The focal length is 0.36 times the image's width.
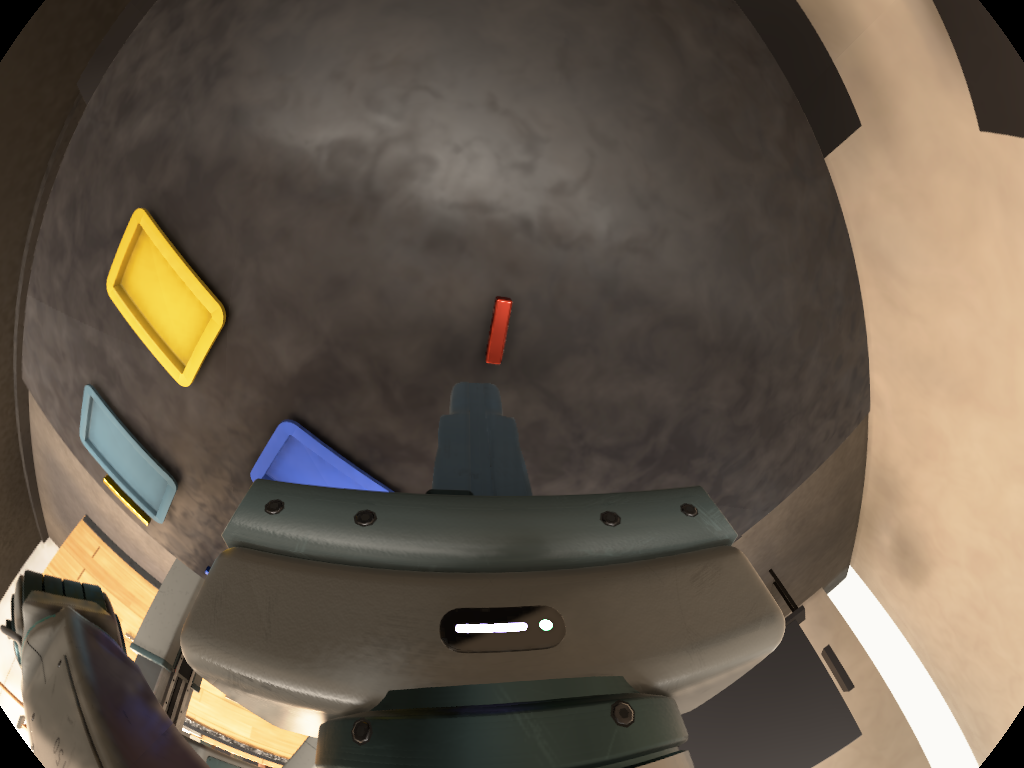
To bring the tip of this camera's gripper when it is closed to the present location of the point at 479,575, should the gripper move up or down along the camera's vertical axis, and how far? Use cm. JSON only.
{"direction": "down", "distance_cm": 2.5}

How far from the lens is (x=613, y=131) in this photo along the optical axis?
21.6cm

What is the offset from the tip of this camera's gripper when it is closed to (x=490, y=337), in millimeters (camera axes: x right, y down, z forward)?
(1, -42, 100)

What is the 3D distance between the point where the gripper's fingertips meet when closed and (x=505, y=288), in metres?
0.12

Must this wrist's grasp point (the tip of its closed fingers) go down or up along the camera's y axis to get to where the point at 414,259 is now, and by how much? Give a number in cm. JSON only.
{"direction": "up", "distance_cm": 9.7}

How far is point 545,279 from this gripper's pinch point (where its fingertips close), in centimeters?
13.6

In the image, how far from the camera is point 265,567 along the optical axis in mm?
48

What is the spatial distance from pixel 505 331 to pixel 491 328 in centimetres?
1.0

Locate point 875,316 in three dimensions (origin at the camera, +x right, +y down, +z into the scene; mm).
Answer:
(1777, -330, 1125)

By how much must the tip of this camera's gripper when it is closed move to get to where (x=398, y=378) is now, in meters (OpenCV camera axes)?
(-0.073, -0.013, 0.117)

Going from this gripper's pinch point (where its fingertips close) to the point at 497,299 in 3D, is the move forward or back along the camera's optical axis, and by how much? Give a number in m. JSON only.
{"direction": "forward", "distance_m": 0.089}

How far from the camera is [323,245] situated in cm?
22.9

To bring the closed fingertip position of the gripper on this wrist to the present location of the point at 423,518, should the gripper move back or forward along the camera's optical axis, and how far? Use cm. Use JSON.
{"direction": "back", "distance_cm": 9.6}

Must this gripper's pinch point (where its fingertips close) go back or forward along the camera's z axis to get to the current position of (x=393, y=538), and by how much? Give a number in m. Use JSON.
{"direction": "back", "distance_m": 0.101}

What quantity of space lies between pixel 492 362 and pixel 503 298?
1.91 inches

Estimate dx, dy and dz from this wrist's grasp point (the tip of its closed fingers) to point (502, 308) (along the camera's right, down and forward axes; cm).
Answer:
(1.0, -6.2, 9.1)

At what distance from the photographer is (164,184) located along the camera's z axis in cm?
17.5

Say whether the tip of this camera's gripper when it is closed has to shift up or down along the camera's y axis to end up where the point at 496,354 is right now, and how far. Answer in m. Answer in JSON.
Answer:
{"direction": "up", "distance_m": 0.030}

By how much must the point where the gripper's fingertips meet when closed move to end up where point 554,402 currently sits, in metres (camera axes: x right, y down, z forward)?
(0.053, 0.007, 0.143)

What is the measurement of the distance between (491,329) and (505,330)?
1.0 centimetres
